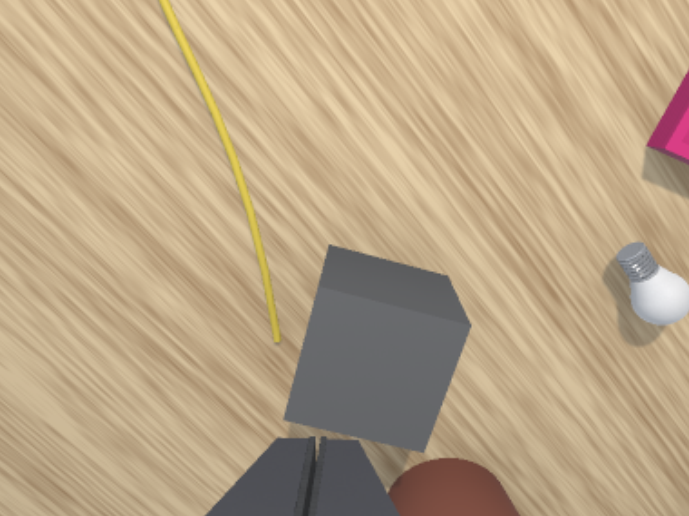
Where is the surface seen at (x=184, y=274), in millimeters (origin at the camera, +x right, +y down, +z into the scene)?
(-68, 7, 227)

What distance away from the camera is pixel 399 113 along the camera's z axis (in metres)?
0.204

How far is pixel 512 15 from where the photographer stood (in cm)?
19.3

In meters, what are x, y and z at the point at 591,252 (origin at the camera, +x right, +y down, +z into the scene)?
(0.105, -0.002, 0.217)

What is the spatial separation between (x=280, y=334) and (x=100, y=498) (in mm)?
132

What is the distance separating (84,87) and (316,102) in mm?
88

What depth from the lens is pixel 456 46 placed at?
7.74 inches

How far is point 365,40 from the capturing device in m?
0.198

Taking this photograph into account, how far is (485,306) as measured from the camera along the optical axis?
0.740ft

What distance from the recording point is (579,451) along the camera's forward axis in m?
0.245

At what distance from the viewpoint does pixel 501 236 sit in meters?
0.216

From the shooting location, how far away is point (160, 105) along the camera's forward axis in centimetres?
20.7
